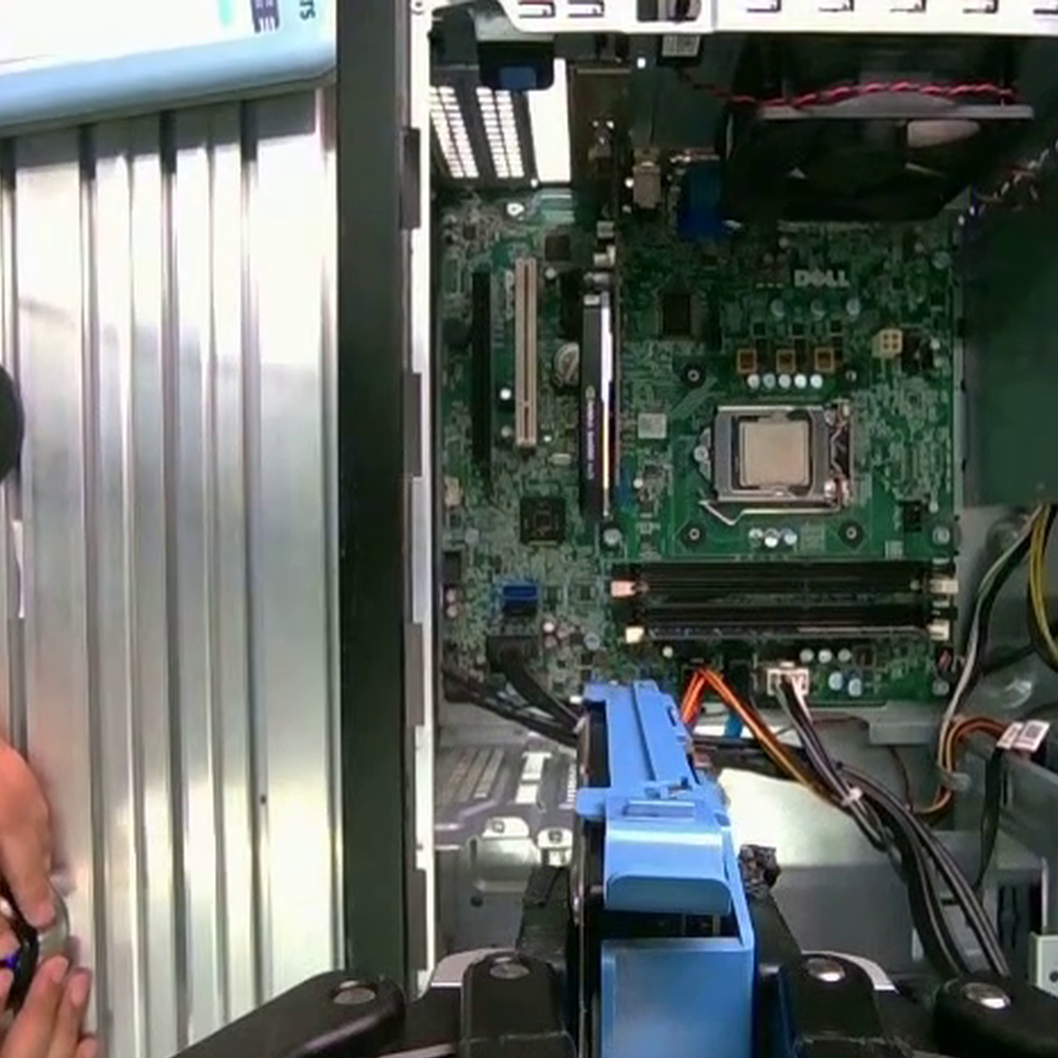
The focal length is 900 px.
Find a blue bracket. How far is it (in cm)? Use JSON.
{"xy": [677, 997], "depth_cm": 12.1}
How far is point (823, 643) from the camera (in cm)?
42.1
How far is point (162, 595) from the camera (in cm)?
44.1
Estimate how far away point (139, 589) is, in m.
0.442
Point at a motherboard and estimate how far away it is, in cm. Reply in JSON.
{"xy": [698, 430], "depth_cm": 42.4}
